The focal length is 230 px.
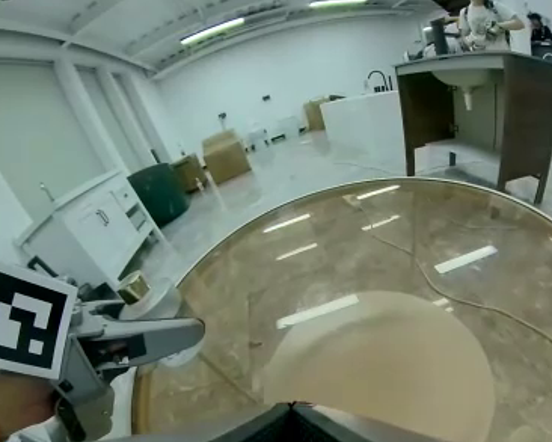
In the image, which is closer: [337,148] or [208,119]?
[337,148]

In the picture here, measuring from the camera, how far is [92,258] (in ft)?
4.221

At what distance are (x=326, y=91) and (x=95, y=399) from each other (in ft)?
21.014

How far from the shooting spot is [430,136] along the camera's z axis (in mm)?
1447

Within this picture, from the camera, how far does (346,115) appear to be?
2.745 meters

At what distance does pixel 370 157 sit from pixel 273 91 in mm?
4069

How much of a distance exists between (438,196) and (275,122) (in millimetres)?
5773

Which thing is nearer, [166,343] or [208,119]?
[166,343]

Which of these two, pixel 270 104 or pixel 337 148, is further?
pixel 270 104

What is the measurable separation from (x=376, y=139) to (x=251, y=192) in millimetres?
1418

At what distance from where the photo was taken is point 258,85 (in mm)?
5318

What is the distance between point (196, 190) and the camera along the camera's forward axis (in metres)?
3.718

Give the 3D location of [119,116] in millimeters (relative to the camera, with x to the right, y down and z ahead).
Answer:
(-2529, -1841, 3476)

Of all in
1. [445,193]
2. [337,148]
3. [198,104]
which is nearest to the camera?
[445,193]

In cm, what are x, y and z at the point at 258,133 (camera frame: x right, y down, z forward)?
(-41.9, -209.3, 557.8)

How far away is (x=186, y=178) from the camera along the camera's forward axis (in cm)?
355.8

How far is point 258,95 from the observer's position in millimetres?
5406

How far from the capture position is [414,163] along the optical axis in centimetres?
151.8

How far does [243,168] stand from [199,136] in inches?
108.99

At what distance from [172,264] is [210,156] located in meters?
2.160

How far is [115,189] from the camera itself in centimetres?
182.7

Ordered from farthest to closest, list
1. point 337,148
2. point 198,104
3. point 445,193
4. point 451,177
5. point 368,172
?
point 198,104
point 337,148
point 368,172
point 451,177
point 445,193

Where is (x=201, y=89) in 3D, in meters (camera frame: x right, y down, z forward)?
(-1.703, -3.085, 5.187)
